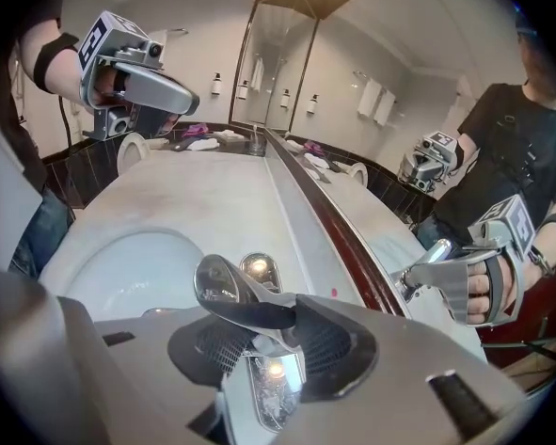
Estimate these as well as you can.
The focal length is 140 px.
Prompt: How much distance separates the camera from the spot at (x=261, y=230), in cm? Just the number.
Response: 31.8

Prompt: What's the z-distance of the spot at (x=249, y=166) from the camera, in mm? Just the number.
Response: 602

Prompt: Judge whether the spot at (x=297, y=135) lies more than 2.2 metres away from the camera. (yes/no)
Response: no

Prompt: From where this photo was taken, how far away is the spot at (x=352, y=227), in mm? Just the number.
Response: 164

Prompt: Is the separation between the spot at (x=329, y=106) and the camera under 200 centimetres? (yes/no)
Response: yes

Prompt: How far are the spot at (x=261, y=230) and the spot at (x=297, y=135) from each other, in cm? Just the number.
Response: 123.3

